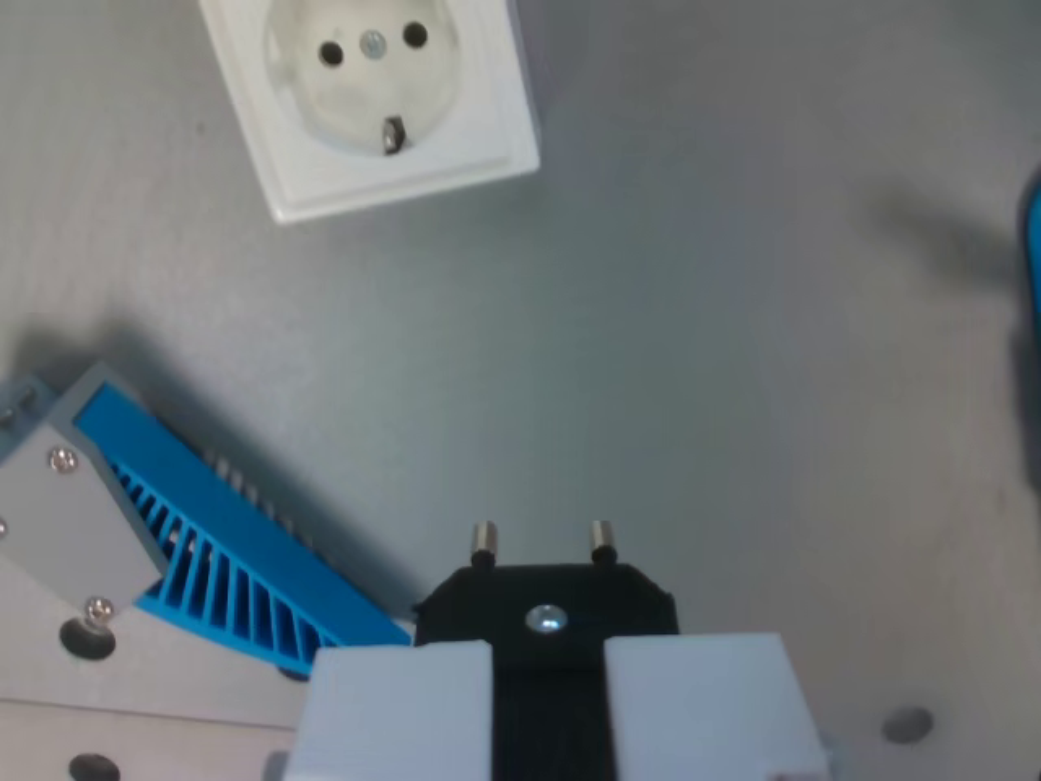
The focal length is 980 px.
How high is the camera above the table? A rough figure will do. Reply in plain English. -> The camera is 26cm above the table.
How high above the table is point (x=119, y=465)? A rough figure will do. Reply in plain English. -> Point (x=119, y=465) is 3cm above the table.
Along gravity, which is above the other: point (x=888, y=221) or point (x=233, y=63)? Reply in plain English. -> The one that's higher is point (x=233, y=63).
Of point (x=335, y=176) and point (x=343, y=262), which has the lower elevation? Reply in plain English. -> Of point (x=335, y=176) and point (x=343, y=262), point (x=343, y=262) is lower.
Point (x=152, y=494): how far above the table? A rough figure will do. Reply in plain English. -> Relative to the table, the height of point (x=152, y=494) is 3cm.
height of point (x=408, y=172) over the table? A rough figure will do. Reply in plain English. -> Point (x=408, y=172) is 5cm above the table.
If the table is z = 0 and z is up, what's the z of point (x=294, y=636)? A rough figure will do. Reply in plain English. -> Point (x=294, y=636) is 3cm above the table.
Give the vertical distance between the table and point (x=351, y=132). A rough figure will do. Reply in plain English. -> Point (x=351, y=132) is 4cm above the table.
